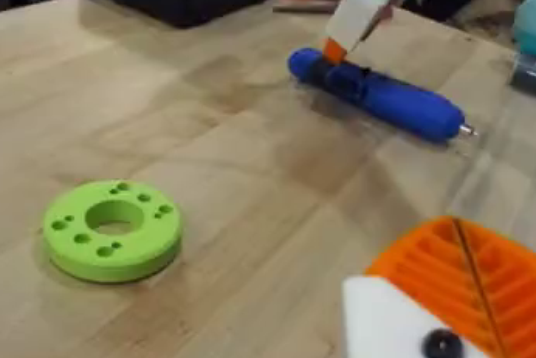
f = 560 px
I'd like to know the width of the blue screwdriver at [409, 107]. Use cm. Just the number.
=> 4.2
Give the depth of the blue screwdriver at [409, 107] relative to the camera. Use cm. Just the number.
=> 58.0
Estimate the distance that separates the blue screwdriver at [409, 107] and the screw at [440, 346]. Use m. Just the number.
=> 0.494
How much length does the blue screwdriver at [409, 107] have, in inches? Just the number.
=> 8.7
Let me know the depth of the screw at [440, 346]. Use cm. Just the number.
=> 11.0
